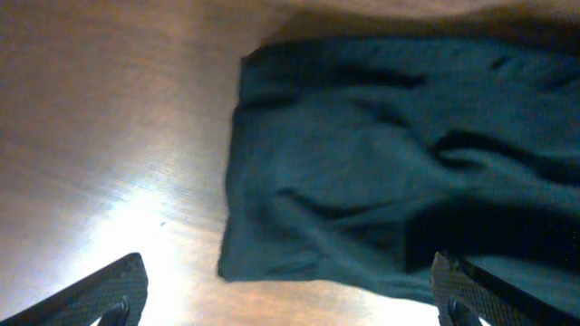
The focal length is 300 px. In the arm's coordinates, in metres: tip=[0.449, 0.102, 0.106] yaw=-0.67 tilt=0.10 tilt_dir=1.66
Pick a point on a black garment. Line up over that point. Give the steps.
Black garment: pixel (405, 153)
Where the gripper would land: (301, 153)
Offset right in the picture ≈ 0.068 m
Offset up in the picture ≈ 0.001 m
Picture right, in the arm's axes = (cos(yaw), sin(yaw)) = (cos(-0.67), sin(-0.67)) = (0.784, -0.621)
Picture up, in the arm's axes = (-sin(yaw), cos(yaw)) = (0.621, 0.784)
Move = offset right × picture right + offset up × picture up = 0.068 × (0.784, -0.621) + 0.001 × (0.621, 0.784) = (0.054, -0.041) m
Target = tip + move = (0.449, 0.102) + (0.054, -0.041) = (0.503, 0.061) m
Length of the move = √(0.054² + (-0.041)²) = 0.068 m
Lined up to begin with (within 0.02 m)? 0.068 ≥ 0.02, so no
